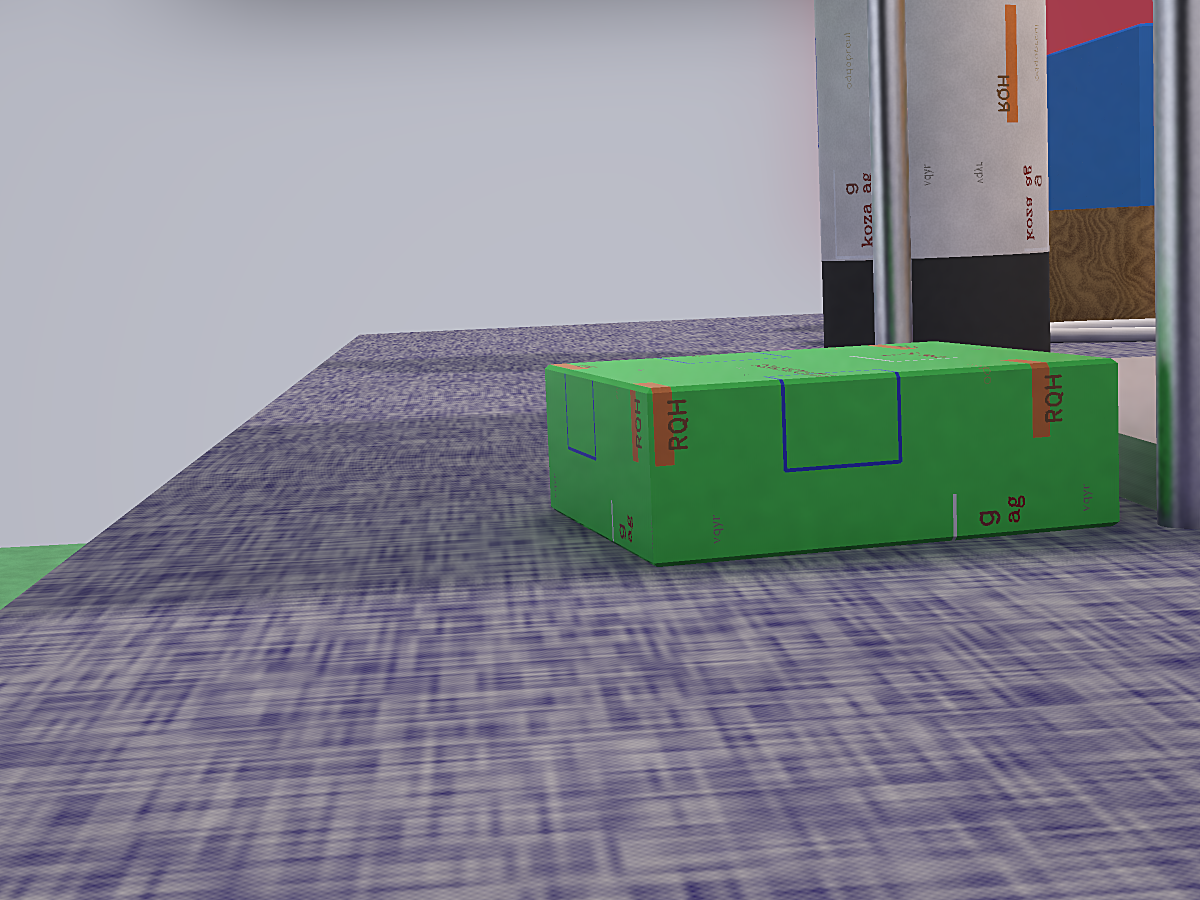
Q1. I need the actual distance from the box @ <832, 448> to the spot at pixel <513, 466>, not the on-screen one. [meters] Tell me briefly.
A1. Close to 0.146 metres.

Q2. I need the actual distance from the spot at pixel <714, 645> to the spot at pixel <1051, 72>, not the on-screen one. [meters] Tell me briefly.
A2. Close to 2.560 metres.

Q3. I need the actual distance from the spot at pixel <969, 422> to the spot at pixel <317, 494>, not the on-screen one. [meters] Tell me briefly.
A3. Close to 0.154 metres.

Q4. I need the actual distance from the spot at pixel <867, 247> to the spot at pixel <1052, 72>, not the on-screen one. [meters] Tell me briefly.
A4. Close to 2.083 metres.

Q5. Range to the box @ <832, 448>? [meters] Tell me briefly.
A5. Maybe 0.292 metres.

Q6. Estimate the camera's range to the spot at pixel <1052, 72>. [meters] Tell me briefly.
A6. It's about 2.638 metres away.

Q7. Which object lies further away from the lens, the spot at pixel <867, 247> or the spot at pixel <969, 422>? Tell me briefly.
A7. The more distant is the spot at pixel <867, 247>.

